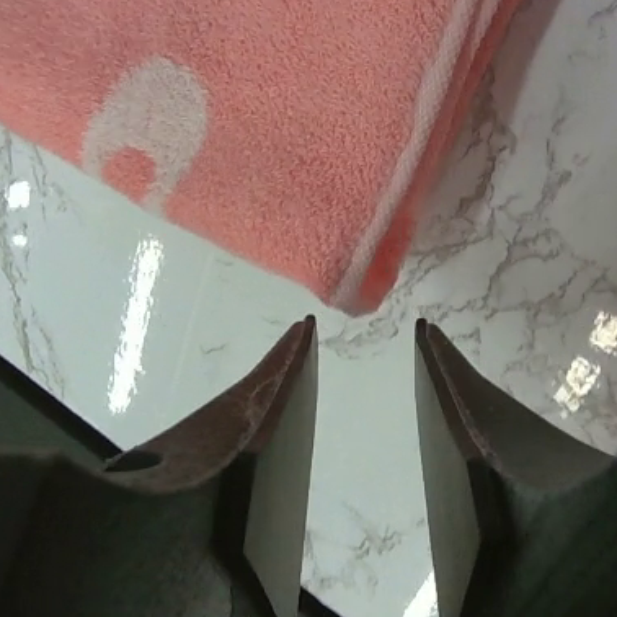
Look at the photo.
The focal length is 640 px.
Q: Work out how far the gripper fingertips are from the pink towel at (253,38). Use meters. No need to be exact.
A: approx. 0.08 meters
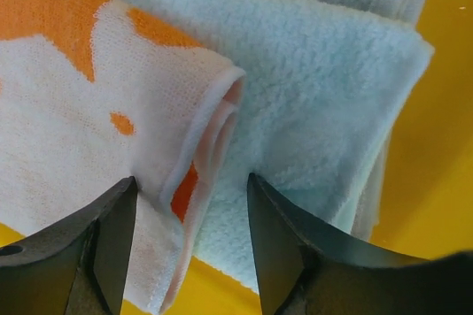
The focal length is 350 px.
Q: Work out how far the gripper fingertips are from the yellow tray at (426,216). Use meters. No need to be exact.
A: approx. 0.11 meters
